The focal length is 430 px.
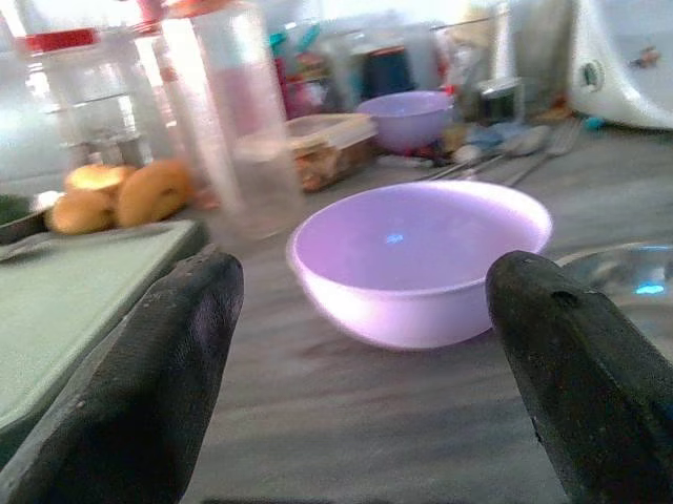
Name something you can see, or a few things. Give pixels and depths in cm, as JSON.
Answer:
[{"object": "lilac bowl", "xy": [420, 258], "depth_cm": 28.6}]

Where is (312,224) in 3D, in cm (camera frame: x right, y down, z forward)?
(-1.7, -1.7, 27.1)

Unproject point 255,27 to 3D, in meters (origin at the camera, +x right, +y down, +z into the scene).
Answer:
(-0.073, -0.191, 0.364)

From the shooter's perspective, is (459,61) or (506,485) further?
(459,61)

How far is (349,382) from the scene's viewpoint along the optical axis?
0.748 ft

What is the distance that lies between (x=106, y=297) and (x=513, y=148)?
0.464m

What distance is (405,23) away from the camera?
2.185 feet

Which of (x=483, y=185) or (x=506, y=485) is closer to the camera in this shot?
(x=506, y=485)

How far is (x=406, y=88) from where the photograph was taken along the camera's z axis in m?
0.680

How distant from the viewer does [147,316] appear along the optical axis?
0.066 metres

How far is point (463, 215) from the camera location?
10.95 inches

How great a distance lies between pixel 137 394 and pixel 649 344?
74mm

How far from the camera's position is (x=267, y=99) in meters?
0.386

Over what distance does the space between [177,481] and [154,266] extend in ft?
1.048

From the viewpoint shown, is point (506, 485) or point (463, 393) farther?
point (463, 393)

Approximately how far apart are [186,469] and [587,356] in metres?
0.066

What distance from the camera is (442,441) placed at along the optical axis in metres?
0.187

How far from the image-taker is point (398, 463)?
182 millimetres
